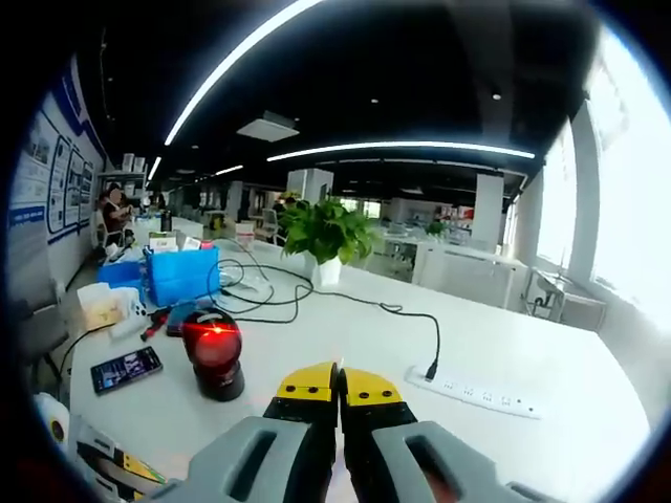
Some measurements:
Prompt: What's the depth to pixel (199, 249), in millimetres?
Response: 525 mm

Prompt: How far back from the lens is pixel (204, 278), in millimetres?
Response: 544 mm

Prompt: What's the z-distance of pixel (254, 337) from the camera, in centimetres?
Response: 43.1 cm

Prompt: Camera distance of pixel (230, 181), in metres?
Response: 5.220 m

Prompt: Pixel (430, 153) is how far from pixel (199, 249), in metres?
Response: 4.792 m

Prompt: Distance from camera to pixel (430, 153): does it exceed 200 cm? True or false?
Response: true

